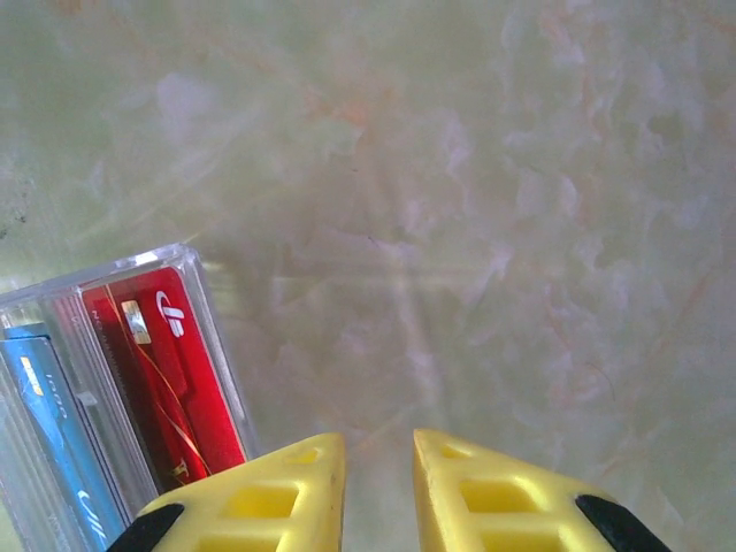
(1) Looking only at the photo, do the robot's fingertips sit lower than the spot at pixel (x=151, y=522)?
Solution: No.
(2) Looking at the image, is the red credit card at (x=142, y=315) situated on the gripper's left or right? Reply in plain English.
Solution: Confirmed: left.
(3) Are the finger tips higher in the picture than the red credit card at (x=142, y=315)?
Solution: No.
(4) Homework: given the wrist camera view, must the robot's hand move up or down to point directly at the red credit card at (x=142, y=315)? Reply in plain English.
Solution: The gripper should go up.
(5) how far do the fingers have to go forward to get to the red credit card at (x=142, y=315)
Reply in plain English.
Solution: It's 0.020 meters.
